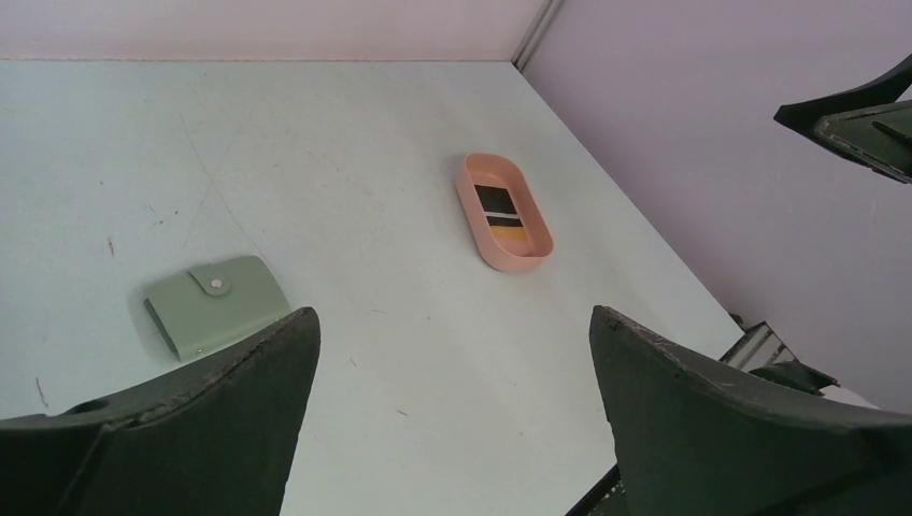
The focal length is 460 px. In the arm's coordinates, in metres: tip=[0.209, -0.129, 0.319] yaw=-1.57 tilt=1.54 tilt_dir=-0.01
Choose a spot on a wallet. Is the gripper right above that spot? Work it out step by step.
Wallet: pixel (219, 301)
Going straight down, the gripper lands at: (303, 498)
Gap right in the picture: about -0.110 m
Gap up in the picture: about 0.156 m
Picture right, in the arm's axes = (cos(yaw), sin(yaw)) = (cos(-1.57), sin(-1.57)) = (0.001, -1.000)
Picture up, in the arm's axes = (-sin(yaw), cos(yaw)) = (1.000, 0.001)
Move = gap right * picture right + gap up * picture up = -0.110 * (0.001, -1.000) + 0.156 * (1.000, 0.001) = (0.156, 0.110) m
Goal = tip + move = (0.209, -0.129) + (0.156, 0.110) = (0.365, -0.019) m
Length of the move = sqrt(0.156^2 + 0.110^2) = 0.191 m
Lined up (within 0.02 m)? 0.191 >= 0.02, so no
